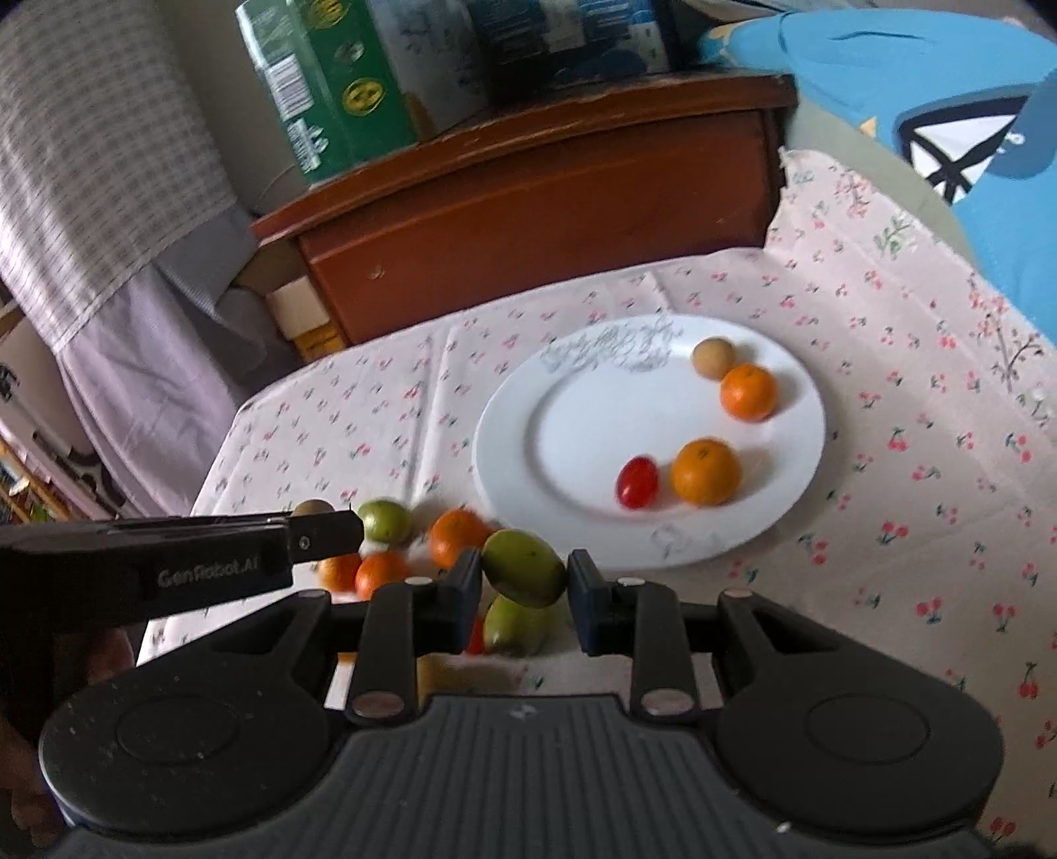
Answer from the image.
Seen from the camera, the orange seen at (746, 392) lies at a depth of 24 centimetres.
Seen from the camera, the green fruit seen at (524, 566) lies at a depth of 14 centimetres.
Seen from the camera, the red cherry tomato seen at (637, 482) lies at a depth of 23 centimetres.
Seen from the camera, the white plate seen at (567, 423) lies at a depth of 30 centimetres.
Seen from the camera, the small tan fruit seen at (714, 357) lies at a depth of 28 centimetres.
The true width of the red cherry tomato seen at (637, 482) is 2 centimetres.
